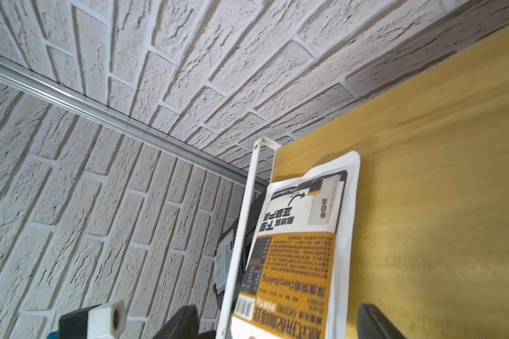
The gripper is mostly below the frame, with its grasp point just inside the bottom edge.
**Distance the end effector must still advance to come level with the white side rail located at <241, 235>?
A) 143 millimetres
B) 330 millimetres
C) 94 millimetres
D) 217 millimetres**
C

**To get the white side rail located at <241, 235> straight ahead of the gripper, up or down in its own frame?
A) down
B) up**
A

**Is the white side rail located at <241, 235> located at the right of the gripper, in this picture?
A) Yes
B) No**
B

